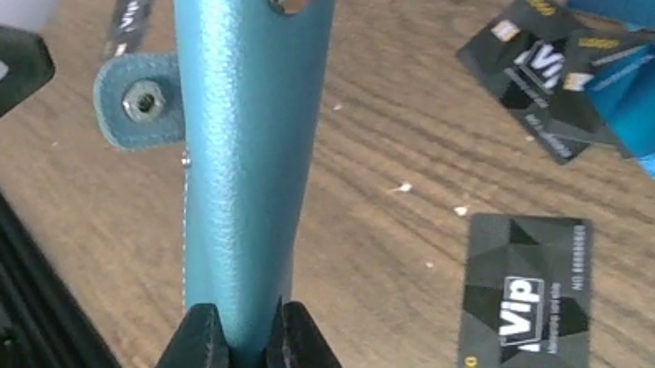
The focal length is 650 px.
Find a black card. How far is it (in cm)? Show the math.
Pixel: (528, 280)
Endpoints: (461, 315), (588, 326)
Span in the image = √((588 - 461)² + (326 - 315)²) = 127 px
Physical span ≈ 5.2 cm
Distance from the camera = focal length × physical span / span in the image = 650 × 5.2 / 127 = 26.6 cm
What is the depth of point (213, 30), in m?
0.070
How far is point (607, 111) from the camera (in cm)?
28.5
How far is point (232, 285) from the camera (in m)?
0.077
